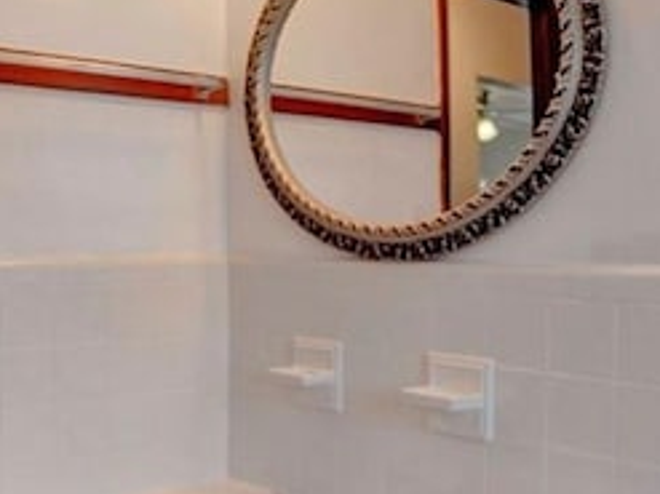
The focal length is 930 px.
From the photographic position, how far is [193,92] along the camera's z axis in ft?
5.90

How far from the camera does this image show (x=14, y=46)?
1564 millimetres

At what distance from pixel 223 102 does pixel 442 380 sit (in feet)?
2.42

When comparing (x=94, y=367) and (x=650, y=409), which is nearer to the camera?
(x=650, y=409)

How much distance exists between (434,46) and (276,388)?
68cm

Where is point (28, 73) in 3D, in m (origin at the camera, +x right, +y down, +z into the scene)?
(-0.52, -0.30, 1.57)

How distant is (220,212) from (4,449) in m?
0.62

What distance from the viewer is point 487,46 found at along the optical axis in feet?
4.69

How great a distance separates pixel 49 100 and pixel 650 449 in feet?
3.64

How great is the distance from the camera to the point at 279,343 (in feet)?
5.71

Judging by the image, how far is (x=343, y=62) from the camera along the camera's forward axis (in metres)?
1.65

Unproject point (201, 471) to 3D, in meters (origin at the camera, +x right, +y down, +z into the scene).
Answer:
(-0.26, 0.45, 1.81)

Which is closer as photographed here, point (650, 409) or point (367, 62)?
point (650, 409)

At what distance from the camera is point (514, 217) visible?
1.39 meters

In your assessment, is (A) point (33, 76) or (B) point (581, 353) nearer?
(B) point (581, 353)

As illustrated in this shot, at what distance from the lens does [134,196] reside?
5.65 feet

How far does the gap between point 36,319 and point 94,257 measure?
0.16 m

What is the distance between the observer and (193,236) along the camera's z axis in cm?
181

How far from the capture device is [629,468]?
1.26 m

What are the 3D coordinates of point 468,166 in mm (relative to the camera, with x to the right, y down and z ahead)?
(205, -118, 1433)
